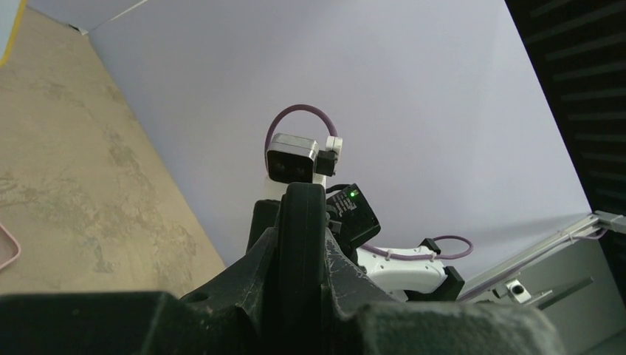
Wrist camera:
Checking point (176, 242) against point (504, 297), the one with less depth is point (176, 242).
The distance between the lens and point (457, 223) is 33.1 in.
The vector from point (477, 132) to point (595, 105) has a length of 75.5 in.
From the viewpoint of this photo, point (123, 151) is 24.1 in away.
The distance from the camera to point (324, 60) is 30.3 in.
A string stretched from point (176, 242) to point (504, 297) would measure 32.6 in.
